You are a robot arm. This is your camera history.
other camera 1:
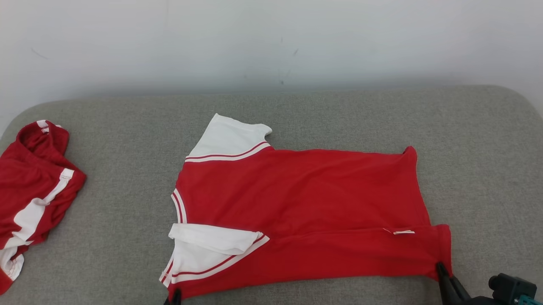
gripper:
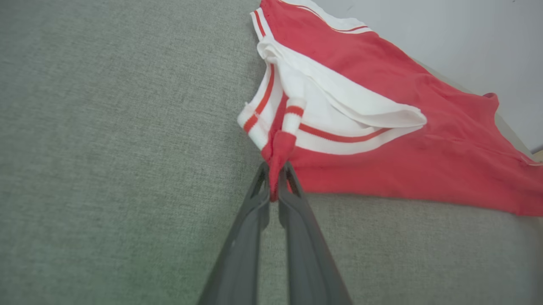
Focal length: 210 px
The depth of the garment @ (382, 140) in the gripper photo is 16.0 cm.
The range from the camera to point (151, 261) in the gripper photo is 9.8 cm.
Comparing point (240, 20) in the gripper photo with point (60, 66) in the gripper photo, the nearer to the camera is point (60, 66) in the gripper photo.
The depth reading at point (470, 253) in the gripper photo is 17.2 cm.
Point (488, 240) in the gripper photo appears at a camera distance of 18.8 cm.
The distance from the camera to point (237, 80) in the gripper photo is 15.7 cm.
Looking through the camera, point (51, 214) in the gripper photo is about 8.9 cm away.
